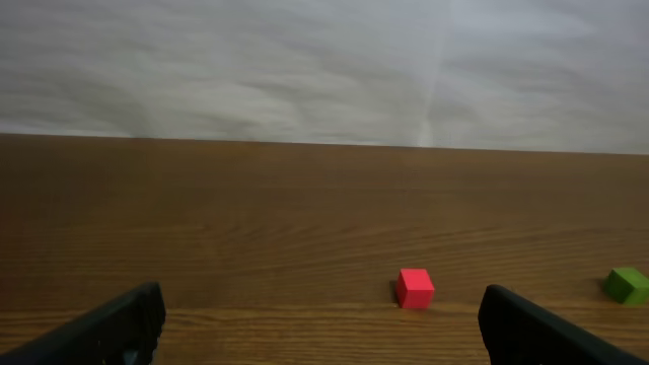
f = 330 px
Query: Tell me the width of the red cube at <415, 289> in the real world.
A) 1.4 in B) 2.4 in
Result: A)
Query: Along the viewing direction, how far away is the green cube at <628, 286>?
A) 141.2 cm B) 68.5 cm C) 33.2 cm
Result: C)
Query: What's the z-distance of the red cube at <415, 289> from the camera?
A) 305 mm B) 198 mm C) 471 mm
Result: A)
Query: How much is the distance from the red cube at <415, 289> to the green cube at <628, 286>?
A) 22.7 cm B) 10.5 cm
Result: A)
